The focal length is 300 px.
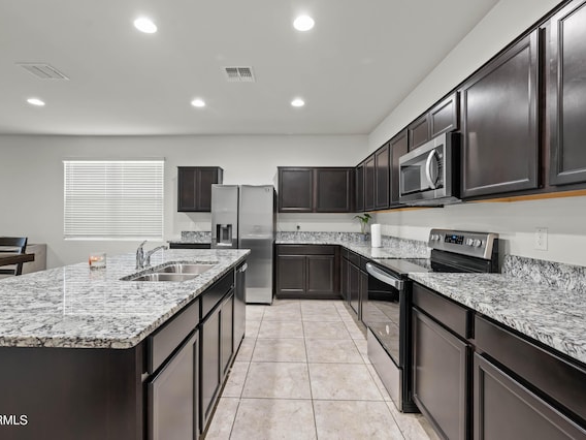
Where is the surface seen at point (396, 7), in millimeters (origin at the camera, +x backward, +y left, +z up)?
(-2140, -722, 1482)

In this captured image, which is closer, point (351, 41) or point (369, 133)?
point (351, 41)

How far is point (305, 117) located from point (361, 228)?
6.87 ft

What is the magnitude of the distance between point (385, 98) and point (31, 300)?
3797 mm

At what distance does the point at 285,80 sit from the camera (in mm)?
3211

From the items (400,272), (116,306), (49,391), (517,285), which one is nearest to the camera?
(49,391)

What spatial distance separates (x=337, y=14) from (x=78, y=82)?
2.85 m

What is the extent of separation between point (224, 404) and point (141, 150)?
4686mm

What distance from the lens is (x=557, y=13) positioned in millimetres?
1246

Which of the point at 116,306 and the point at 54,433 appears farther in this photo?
the point at 116,306

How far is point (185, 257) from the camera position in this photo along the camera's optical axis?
102 inches

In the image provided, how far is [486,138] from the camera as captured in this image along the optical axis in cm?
167

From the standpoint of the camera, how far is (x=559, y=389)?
0.91 meters

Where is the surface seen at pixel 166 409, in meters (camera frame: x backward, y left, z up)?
(-1.11, 0.47, -0.70)

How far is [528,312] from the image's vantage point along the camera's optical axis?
1156mm

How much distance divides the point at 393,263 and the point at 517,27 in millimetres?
1744

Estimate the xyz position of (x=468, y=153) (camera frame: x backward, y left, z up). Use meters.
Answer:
(-1.83, -1.04, 0.40)

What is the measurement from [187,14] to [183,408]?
2.50 meters

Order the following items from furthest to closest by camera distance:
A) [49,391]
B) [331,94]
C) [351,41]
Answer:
[331,94] → [351,41] → [49,391]

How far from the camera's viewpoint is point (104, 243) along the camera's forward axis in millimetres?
5352

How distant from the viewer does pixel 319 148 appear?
17.4 feet

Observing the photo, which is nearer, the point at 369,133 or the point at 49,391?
the point at 49,391

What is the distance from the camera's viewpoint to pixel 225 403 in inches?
81.5
